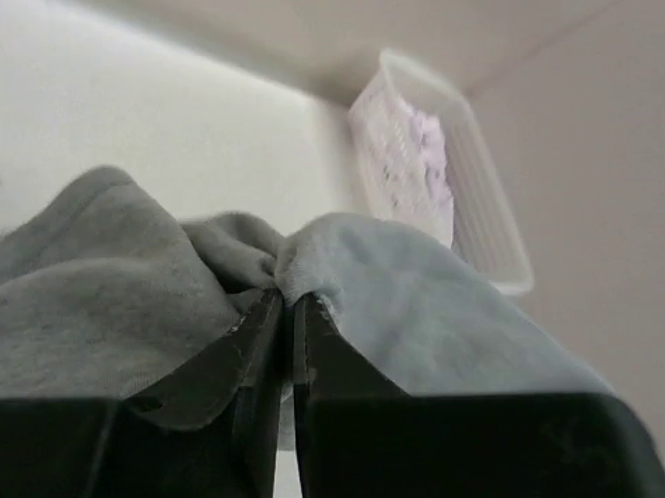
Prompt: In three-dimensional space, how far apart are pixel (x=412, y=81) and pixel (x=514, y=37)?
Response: 156 mm

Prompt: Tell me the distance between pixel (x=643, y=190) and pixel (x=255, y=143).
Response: 512 mm

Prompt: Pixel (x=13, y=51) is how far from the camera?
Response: 443 mm

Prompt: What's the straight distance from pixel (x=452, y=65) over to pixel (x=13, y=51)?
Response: 597 mm

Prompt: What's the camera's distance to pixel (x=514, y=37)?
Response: 787 mm

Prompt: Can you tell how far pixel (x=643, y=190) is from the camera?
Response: 734 mm

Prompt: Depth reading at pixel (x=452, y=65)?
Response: 821 mm

